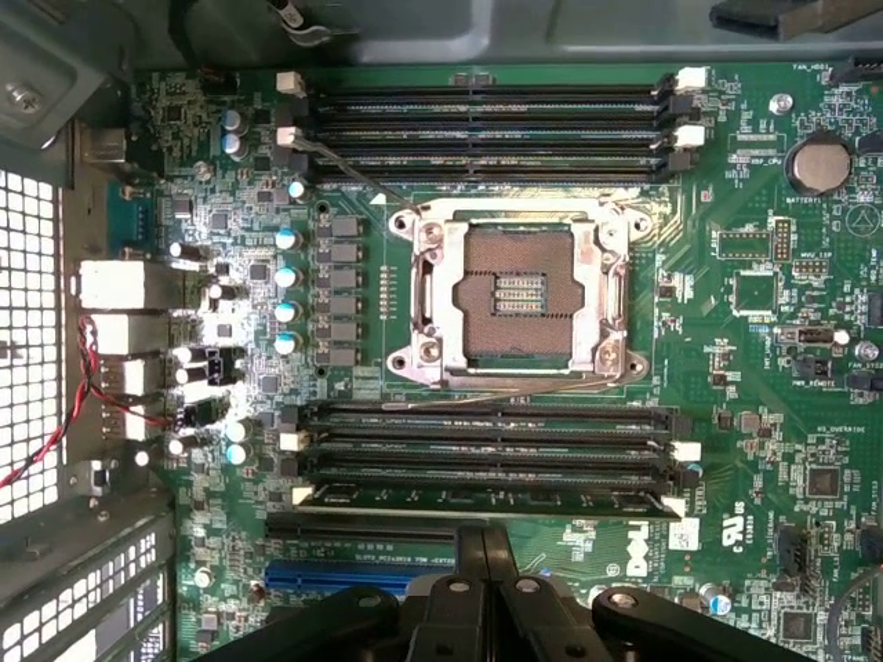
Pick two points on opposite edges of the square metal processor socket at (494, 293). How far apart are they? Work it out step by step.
Physical size ~ 8.3 cm
Edges: (412, 293), (626, 295)
Size in pixels = sqrt((626 - 412)**2 + (295 - 293)**2) = 214 px
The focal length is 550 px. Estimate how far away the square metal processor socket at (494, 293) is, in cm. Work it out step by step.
Distance = focal length * physical size / size in pixels = 550 * 8.3 / 214 = 21.3 cm
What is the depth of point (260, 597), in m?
0.228
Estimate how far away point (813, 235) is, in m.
0.209
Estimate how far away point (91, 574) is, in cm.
18.1
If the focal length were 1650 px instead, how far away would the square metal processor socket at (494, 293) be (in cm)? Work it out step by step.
Distance = focal length * physical size / size in pixels = 1650 * 8.3 / 214 = 64.0 cm
